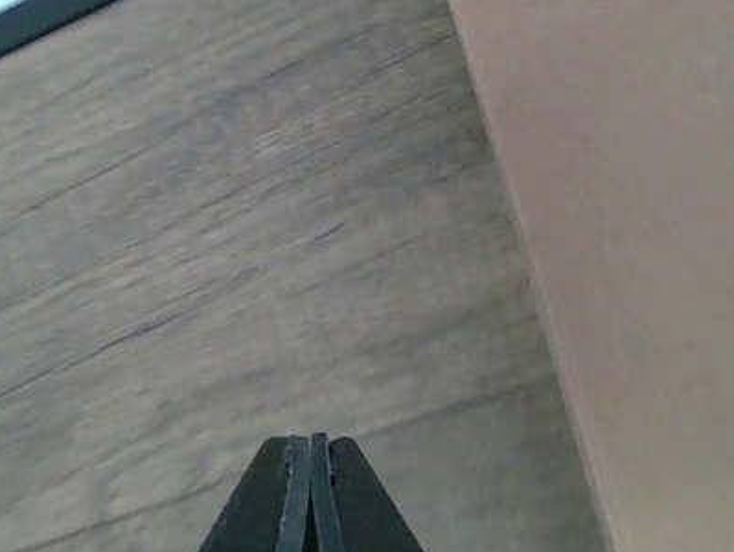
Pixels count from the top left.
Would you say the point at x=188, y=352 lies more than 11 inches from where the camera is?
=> no
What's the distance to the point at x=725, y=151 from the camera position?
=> 6.6 inches
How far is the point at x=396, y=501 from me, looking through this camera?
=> 7.6 inches
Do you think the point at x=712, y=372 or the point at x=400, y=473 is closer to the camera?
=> the point at x=712, y=372
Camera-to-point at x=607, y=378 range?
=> 6.5 inches
